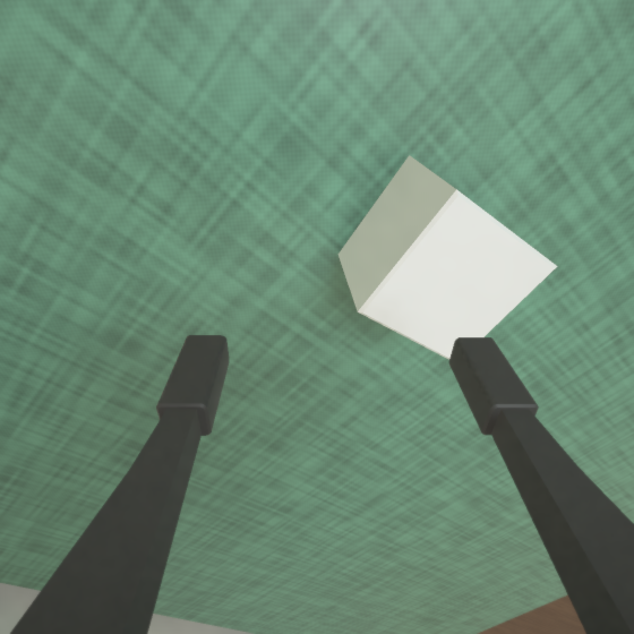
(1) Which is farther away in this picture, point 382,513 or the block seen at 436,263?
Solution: Point 382,513
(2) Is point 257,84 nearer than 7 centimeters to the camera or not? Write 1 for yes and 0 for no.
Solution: 0
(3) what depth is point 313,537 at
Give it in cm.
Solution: 37.3 centimeters
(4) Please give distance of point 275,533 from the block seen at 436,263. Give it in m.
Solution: 0.321 meters
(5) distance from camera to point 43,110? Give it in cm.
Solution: 15.8 centimeters
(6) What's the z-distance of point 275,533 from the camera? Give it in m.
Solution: 0.362 meters
